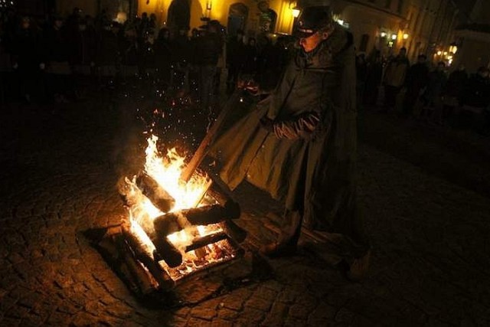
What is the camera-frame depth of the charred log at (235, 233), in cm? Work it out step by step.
Opposite edges: (222, 222), (245, 239)
Actual size across the line of sight ≈ 32.2 cm
Apparent size = √((245 − 222)² + (239 − 222)²) = 29 px
Focal length ≈ 390 px
Depth = focal length × actual size / apparent size = 390 × 32.2 / 29 = 433.0 cm
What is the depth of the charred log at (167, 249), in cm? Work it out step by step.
Opposite edges: (153, 237), (180, 265)
Actual size across the line of sight ≈ 35.5 cm
Apparent size = √((180 − 153)² + (265 − 237)²) = 39 px
Depth = focal length × actual size / apparent size = 390 × 35.5 / 39 = 355.0 cm
